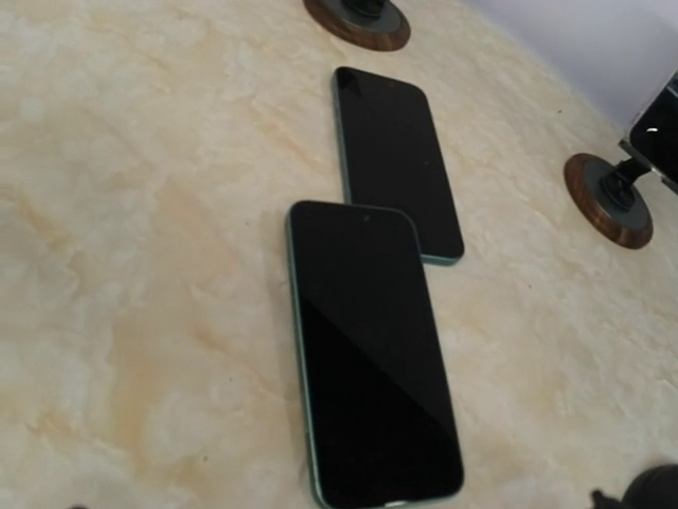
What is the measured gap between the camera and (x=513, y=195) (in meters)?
0.367

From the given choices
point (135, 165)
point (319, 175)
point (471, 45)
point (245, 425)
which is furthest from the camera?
point (471, 45)

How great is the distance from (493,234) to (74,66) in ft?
0.893

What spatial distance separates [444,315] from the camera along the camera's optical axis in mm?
284

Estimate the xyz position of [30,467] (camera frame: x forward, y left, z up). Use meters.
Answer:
(0.173, 0.110, -0.077)

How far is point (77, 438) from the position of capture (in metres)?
0.185

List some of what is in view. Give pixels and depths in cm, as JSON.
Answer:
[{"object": "dark phone", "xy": [371, 350], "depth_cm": 24.2}]

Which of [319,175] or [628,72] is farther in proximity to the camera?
[628,72]

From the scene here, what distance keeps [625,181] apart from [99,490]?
0.431 meters

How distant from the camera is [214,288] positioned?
0.241 metres

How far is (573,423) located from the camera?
277mm

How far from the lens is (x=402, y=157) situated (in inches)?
12.96

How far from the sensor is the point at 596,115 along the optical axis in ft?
1.644

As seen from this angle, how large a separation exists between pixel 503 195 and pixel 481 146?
1.79 inches

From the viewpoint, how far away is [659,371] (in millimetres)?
329

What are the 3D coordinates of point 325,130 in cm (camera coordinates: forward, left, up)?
(32.8, 0.5, 7.6)

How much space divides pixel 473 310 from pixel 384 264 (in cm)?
6.4

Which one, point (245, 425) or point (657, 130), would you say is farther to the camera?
point (657, 130)
